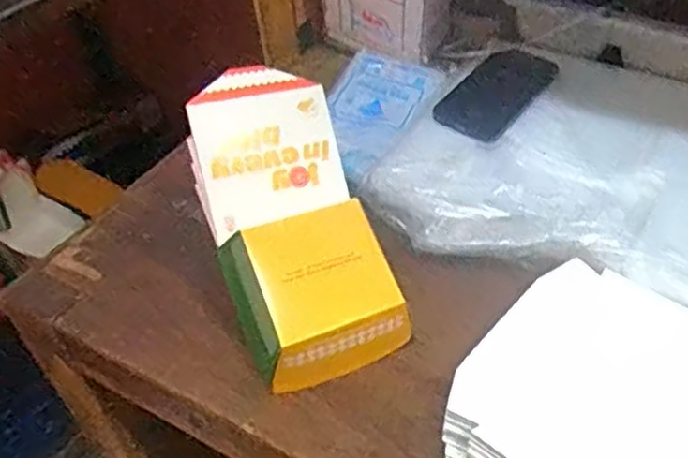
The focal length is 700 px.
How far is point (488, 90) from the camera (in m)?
0.731
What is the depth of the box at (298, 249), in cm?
53.4
